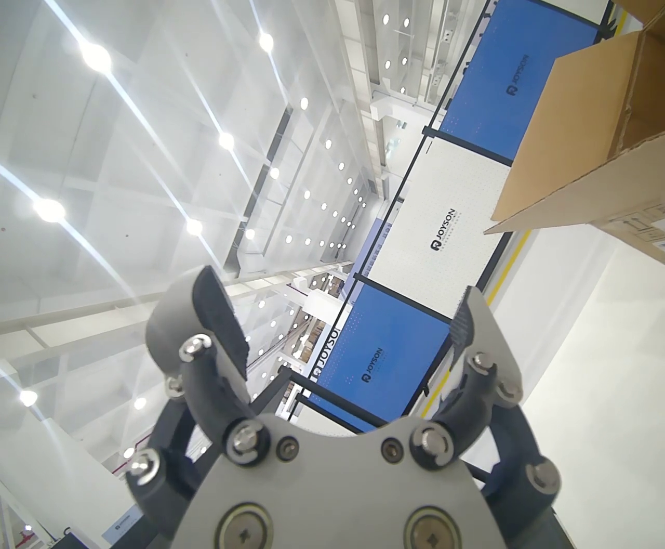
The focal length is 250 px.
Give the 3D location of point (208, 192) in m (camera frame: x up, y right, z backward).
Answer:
(2.477, -3.948, -7.335)

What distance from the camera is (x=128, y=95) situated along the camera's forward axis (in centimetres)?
444.7

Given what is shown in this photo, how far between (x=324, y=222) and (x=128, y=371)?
9.777 m

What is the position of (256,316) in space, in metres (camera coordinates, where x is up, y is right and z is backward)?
(-1.776, -3.541, -10.584)

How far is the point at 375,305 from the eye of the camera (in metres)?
2.404

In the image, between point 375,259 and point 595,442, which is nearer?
point 595,442

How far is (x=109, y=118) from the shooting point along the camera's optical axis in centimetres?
438.8

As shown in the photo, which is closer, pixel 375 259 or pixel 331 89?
pixel 375 259

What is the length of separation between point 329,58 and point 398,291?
10.005 metres

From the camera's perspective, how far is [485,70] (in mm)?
2031

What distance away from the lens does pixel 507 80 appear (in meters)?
2.002

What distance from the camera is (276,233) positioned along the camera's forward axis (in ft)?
35.145

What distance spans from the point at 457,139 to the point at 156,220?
7.051 m

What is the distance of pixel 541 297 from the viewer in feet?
4.858

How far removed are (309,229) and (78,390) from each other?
977.7cm

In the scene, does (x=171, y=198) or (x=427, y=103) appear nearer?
(x=171, y=198)

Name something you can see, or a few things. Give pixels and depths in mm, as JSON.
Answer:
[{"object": "lit ceiling", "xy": [155, 155], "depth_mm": 5459}]

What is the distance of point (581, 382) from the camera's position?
34.5cm
